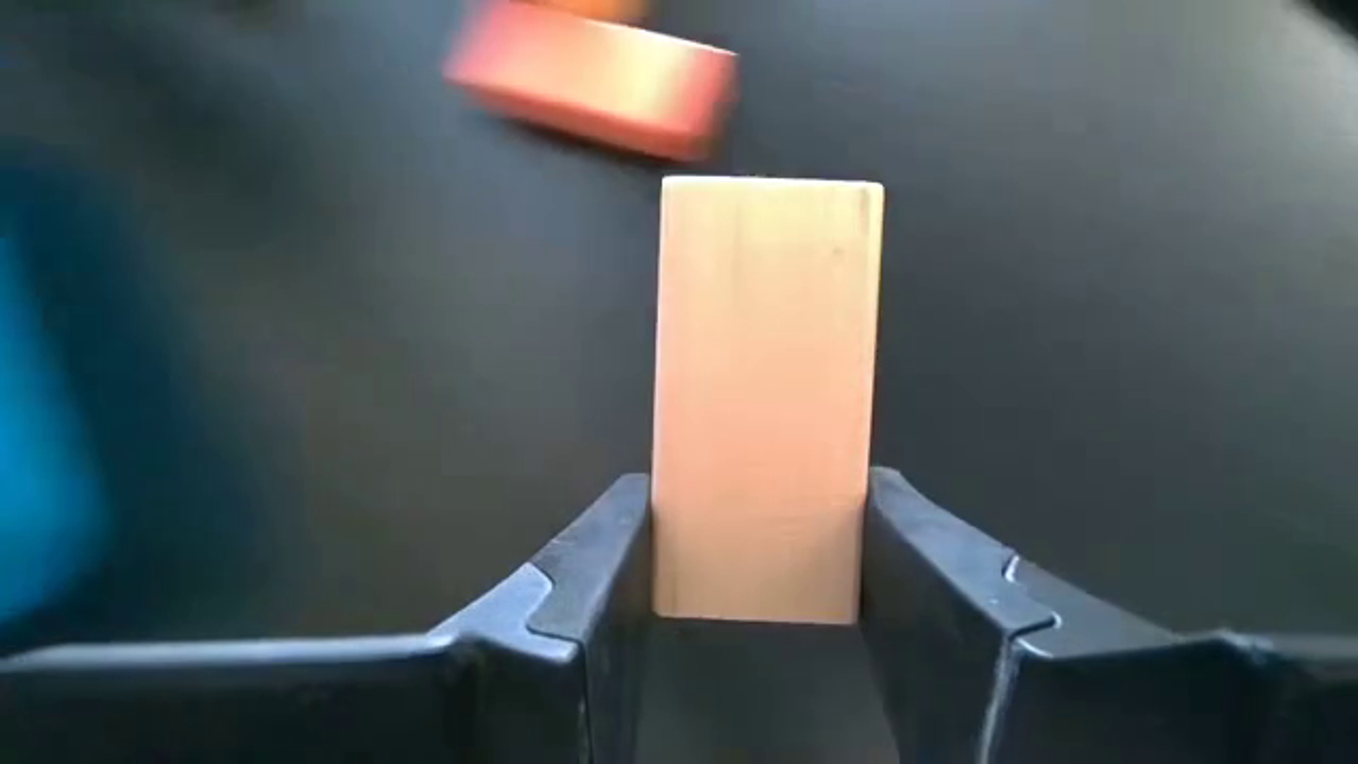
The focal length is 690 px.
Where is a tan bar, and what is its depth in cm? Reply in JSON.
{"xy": [771, 242], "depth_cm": 10.3}
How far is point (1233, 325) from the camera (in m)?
0.187
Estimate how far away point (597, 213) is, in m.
0.205
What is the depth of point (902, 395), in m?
0.189
